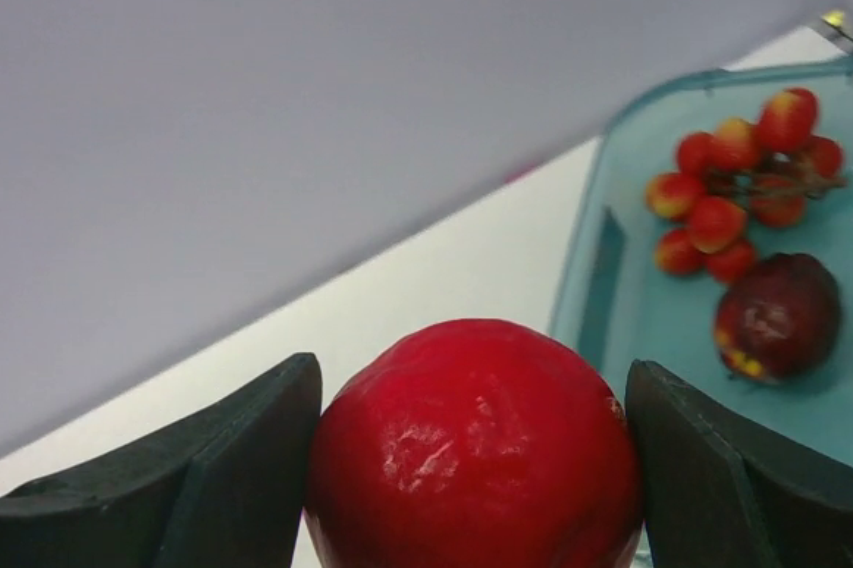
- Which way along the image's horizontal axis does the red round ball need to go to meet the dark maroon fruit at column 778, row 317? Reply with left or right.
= right
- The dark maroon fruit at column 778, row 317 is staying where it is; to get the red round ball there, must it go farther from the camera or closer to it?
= farther
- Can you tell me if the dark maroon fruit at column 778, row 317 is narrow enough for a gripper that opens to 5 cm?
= Nope.
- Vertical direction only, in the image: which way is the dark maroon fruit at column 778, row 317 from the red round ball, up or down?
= up
